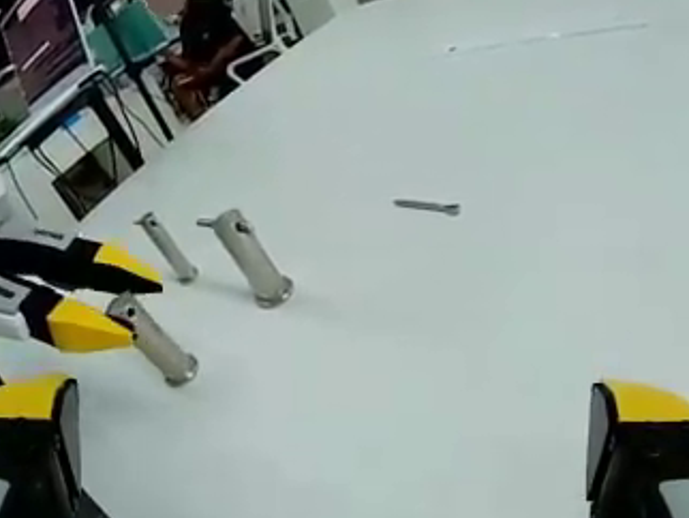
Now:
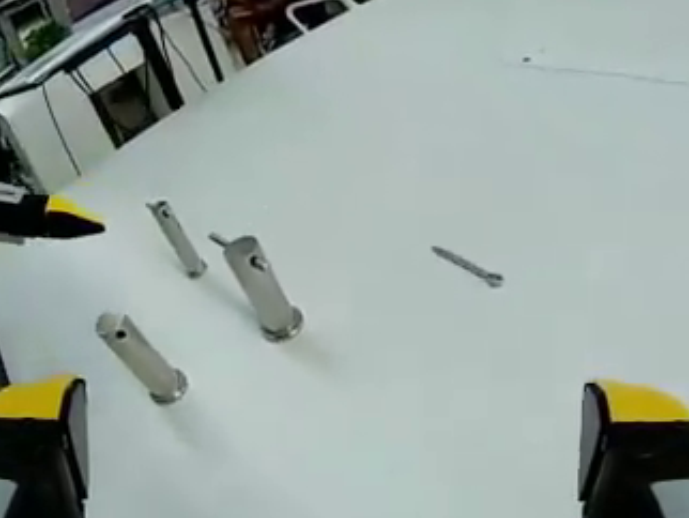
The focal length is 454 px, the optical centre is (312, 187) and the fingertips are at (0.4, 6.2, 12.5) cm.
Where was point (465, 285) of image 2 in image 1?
[430, 223]
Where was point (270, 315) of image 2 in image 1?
[262, 284]
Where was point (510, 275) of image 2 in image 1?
[465, 203]
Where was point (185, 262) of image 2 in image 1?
[177, 269]
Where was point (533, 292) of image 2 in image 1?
[489, 213]
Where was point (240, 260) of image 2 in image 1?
[227, 229]
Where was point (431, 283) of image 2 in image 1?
[399, 228]
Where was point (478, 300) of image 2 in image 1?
[443, 236]
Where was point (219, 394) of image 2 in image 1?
[226, 367]
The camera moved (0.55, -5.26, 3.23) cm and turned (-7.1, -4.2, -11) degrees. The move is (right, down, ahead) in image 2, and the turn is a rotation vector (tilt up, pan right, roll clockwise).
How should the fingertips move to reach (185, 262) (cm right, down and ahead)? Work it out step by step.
Same point in image 1: (177, 269)
Lens distortion: small
With the camera's turn undone = (177, 269) rotated by (7.1, 4.2, 11) degrees = (206, 188)
Disparity in y = 188 − 262 = -74 px
Pixels from centre = 188 − 187 = 1 px
Depth = (focal length × move down − pixels from centre × move ahead) ÷ disparity = (454 × (-5.26) − 1 × 3.23) ÷ (-74) = (-2388.04 − 3.23) ÷ (-74) = -2391.27 ÷ (-74) = 32.3 cm
Right of the camera ≈ -9.4 cm
Down from the camera ≈ 5.6 cm
Offset = (right, down, depth) − fingertips = (-9.4, 5.6, 32.3) − (0.4, 6.2, 12.5) = (-9.8, -0.6, 19.8) cm
Would the fingertips close on that exact spot? no
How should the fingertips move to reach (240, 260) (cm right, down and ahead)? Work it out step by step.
Same point in image 1: (227, 229)
Lens distortion: small
With the camera's turn undone = (227, 229) rotated by (7.1, 4.2, 11) degrees = (260, 159)
Disparity in y = 159 − 260 = -101 px
Pixels from centre = 159 − 187 = -28 px
Depth = (focal length × move down − pixels from centre × move ahead) ÷ disparity = (454 × (-5.26) − (-28) × 3.23) ÷ (-101) = (-2388.04 − (-90.44)) ÷ (-101) = -2297.6 ÷ (-101) = 22.7 cm
Right of the camera = (x − centre x) × depth ÷ focal length = (240 − 312) × 22.7 ÷ 454 = -3.6 cm
Down from the camera = (y − centre y) × depth ÷ focal length = (260 − 187) × 22.7 ÷ 454 = 3.6 cm
Offset = (right, down, depth) − fingertips = (-3.6, 3.6, 22.7) − (0.4, 6.2, 12.5) = (-4.0, -2.6, 10.2) cm
Would the fingertips close on that exact spot? no
